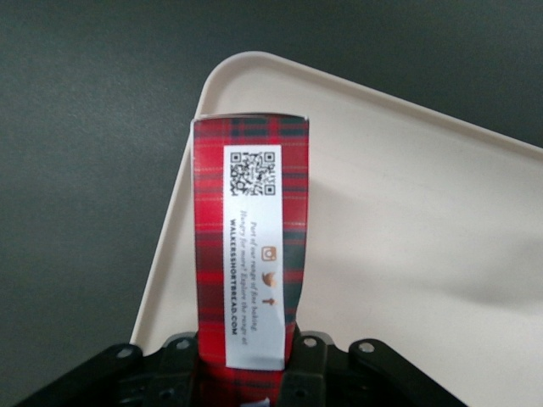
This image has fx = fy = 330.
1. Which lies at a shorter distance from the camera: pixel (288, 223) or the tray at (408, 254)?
pixel (288, 223)
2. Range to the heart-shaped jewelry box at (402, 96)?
not in the image
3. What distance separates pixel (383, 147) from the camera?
0.227 meters
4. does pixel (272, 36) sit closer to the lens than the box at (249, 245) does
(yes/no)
no
